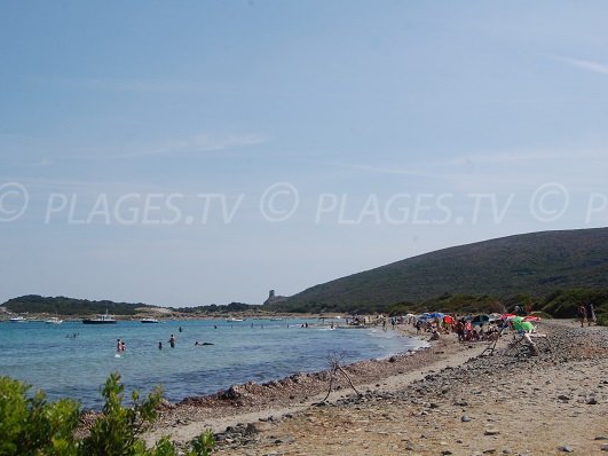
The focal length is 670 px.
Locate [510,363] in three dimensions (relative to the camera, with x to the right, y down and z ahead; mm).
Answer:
(6392, 4210, 20632)

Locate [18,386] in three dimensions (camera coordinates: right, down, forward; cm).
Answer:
(-172, 96, 406)

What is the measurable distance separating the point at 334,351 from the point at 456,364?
51.0 ft

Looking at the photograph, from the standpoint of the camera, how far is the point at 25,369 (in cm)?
3529

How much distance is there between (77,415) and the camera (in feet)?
14.7

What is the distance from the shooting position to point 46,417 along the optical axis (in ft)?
13.5

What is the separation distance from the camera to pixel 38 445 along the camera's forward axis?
412cm

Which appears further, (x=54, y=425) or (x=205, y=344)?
(x=205, y=344)

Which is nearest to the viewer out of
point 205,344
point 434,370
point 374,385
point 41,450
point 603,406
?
point 41,450

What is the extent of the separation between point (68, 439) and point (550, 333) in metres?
33.8

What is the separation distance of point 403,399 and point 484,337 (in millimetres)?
31292

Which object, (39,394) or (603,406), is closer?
(39,394)

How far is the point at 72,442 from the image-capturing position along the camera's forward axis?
13.7ft

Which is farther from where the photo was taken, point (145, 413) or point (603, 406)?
point (603, 406)

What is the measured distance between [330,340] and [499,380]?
131 feet

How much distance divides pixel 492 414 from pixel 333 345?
38112 mm

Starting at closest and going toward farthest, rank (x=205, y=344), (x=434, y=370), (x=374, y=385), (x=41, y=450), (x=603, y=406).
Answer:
(x=41, y=450) → (x=603, y=406) → (x=374, y=385) → (x=434, y=370) → (x=205, y=344)

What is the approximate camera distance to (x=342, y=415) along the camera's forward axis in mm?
11977

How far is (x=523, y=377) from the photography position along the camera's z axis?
15583mm

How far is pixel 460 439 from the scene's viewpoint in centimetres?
898

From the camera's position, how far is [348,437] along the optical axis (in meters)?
9.90

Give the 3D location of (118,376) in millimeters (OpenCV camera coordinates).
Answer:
(-1174, 939, 4240)

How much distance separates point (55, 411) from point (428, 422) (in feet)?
24.6
